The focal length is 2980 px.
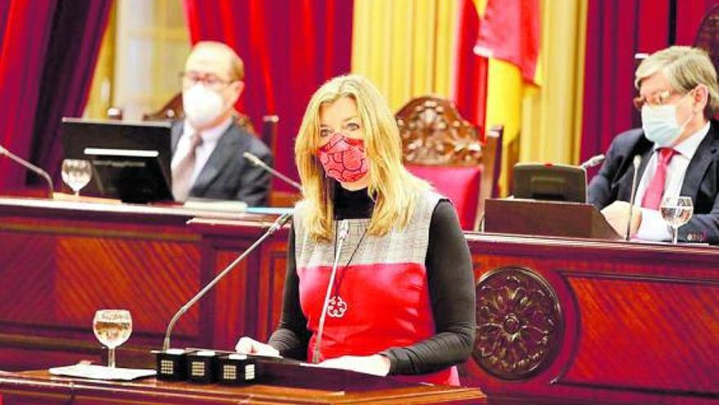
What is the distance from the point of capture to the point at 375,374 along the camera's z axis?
231 inches

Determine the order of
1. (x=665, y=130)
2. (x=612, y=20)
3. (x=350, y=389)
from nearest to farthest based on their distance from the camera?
(x=350, y=389) < (x=665, y=130) < (x=612, y=20)

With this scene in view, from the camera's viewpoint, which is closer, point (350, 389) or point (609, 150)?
point (350, 389)

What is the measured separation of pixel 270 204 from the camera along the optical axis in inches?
518

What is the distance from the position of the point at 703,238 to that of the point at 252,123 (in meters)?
4.76

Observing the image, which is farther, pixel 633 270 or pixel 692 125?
pixel 692 125

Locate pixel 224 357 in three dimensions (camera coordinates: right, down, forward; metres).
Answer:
(-0.26, 0.30, 5.72)

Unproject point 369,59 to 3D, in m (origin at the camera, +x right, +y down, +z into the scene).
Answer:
(0.05, -0.68, 14.27)

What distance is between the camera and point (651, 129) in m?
11.0

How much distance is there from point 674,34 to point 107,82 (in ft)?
12.7

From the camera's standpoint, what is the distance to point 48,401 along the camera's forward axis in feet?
18.8

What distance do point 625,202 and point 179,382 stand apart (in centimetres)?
537

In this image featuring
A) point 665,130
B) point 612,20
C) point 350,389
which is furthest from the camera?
point 612,20

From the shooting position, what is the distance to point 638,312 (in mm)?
9250

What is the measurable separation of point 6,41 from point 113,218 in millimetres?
4221

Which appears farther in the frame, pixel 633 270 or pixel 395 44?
pixel 395 44

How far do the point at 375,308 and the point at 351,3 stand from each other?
8177 millimetres

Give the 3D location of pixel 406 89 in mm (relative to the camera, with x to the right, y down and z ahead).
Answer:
(224, -537, 14195)

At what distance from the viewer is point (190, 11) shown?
14.9 m

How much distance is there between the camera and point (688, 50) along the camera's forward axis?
11.2 meters

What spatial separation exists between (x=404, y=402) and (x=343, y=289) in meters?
1.24

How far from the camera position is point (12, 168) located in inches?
591

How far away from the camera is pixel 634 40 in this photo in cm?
1340
